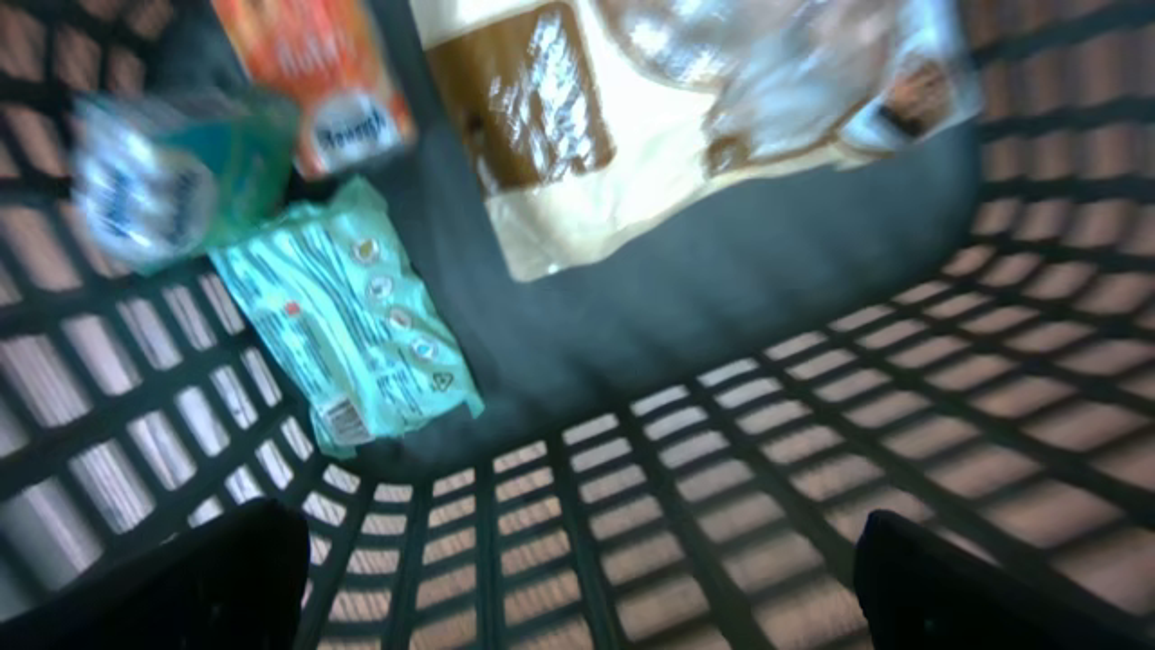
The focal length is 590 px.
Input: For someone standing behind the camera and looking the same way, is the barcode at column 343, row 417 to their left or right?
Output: Left
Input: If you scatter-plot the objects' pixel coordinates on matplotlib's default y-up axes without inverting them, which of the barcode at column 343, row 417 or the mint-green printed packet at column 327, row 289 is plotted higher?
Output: The barcode
